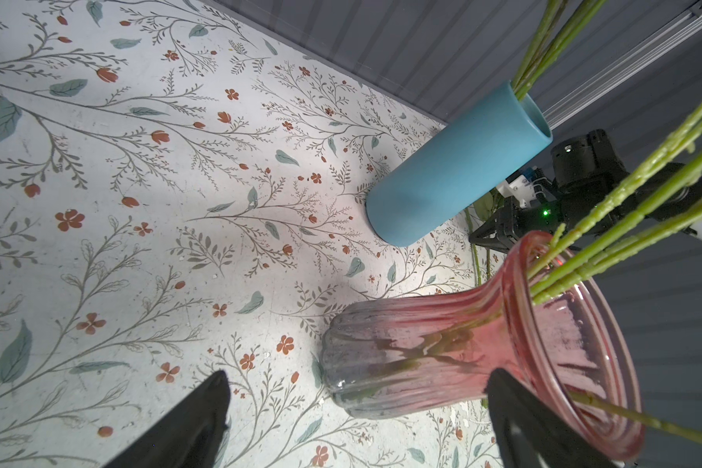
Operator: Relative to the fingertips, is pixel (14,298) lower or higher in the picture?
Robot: higher
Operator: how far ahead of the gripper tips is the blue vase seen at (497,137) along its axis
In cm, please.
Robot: 19.2 centimetres
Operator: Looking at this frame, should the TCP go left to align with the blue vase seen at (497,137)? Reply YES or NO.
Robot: NO
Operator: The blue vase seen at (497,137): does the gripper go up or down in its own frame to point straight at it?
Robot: up
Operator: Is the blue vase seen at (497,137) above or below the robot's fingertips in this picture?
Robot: above
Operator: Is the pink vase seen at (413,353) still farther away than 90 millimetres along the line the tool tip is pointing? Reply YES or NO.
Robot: NO
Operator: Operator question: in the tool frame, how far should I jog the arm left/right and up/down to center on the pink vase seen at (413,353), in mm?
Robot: right: 39 millimetres, down: 65 millimetres
